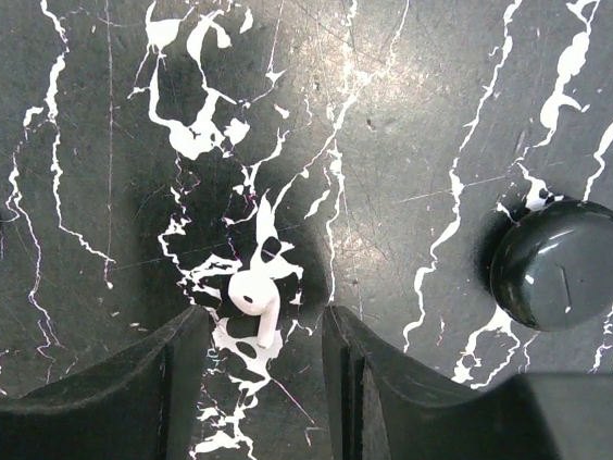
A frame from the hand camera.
[INFO] the black round knob lateral position vs fingertips: 10.1cm right
[INFO] the black round knob forward distance from tips along the tool axis: 0.7cm
